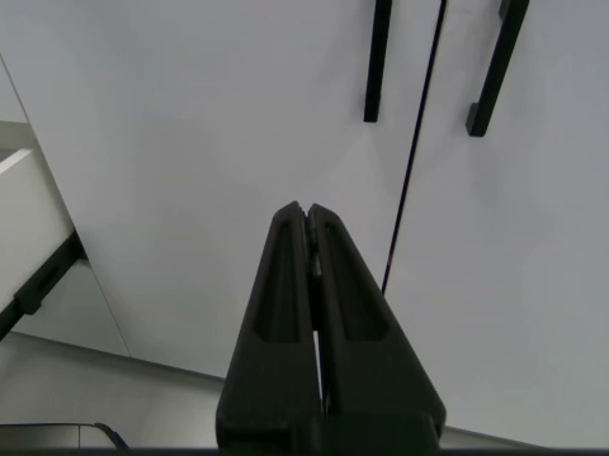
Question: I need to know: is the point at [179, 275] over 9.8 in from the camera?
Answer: yes

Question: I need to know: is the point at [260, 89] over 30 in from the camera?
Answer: no

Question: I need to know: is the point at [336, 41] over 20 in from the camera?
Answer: no

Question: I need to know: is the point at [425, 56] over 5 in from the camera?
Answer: yes

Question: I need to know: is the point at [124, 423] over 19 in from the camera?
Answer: yes

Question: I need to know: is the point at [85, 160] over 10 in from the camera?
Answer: yes

